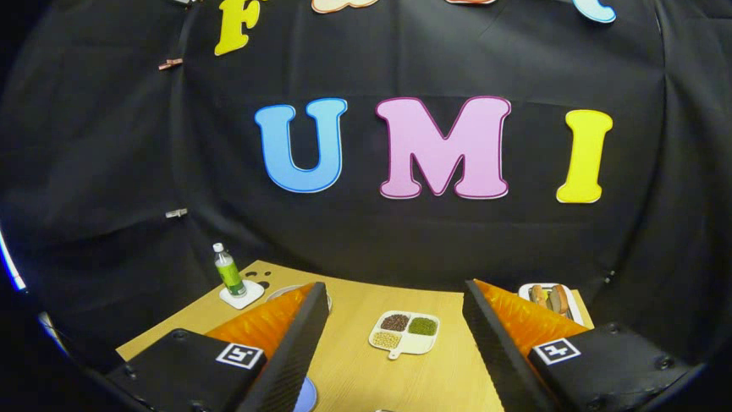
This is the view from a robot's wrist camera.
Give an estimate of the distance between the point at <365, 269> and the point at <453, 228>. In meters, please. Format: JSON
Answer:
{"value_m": 0.335}
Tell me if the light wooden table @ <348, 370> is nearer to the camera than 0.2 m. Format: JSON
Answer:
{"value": false}
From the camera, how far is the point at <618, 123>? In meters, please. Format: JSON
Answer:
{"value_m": 0.517}
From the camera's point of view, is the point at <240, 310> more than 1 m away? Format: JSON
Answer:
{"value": false}
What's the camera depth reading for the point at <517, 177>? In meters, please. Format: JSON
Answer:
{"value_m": 0.671}
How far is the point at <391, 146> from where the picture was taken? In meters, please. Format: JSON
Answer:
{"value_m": 0.744}
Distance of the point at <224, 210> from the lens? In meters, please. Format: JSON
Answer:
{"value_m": 1.038}
